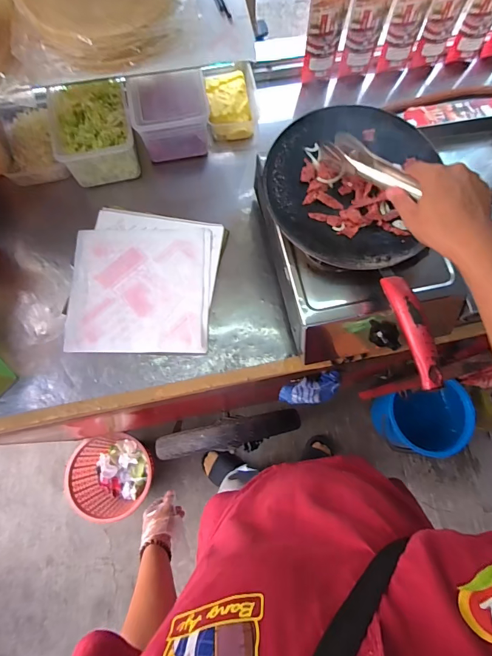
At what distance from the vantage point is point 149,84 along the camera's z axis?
2.361 ft

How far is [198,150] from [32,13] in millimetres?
335

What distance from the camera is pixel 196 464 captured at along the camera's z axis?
1.493 meters

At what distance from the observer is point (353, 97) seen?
87.5 cm

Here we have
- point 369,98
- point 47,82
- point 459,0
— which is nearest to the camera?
point 47,82

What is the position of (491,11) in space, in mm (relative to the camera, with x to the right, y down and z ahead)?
(524, -675, 763)

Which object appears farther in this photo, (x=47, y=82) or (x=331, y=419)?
(x=331, y=419)

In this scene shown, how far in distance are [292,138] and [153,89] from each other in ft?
1.052

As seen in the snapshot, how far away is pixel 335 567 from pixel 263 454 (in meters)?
1.266

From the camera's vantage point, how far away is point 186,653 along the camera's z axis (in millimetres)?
241

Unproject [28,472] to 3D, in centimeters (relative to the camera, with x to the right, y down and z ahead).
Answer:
(-92.8, 61.9, 152.6)

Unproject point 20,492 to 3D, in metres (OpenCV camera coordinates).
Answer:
(-0.956, 0.698, 1.513)

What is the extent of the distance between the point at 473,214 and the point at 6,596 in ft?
6.544

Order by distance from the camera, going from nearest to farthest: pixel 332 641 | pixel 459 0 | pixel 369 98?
pixel 332 641 < pixel 459 0 < pixel 369 98

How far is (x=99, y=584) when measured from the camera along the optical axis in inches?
55.13

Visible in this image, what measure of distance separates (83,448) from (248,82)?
1257 millimetres

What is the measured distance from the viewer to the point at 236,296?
0.694 m

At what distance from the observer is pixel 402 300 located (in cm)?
49.4

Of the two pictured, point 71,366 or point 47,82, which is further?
point 71,366

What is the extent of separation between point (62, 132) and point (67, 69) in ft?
0.656

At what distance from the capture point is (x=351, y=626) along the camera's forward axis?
231 millimetres

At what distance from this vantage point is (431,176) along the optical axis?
430mm

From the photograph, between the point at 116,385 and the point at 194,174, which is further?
the point at 194,174
